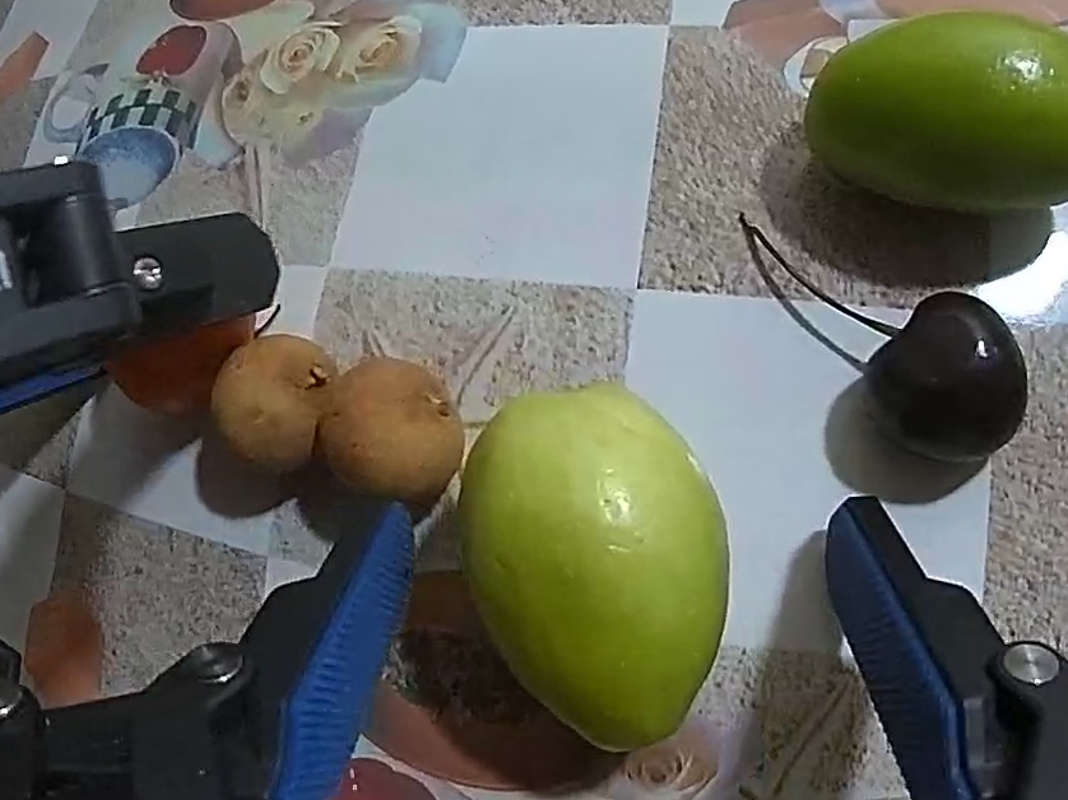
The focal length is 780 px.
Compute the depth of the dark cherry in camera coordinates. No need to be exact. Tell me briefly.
Maybe 11 centimetres.
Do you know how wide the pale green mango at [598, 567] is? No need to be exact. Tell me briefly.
Something like 4 centimetres.
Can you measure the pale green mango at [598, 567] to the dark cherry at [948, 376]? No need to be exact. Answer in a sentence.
It comes to 6 centimetres.
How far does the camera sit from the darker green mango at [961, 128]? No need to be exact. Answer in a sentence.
Its depth is about 11 centimetres.
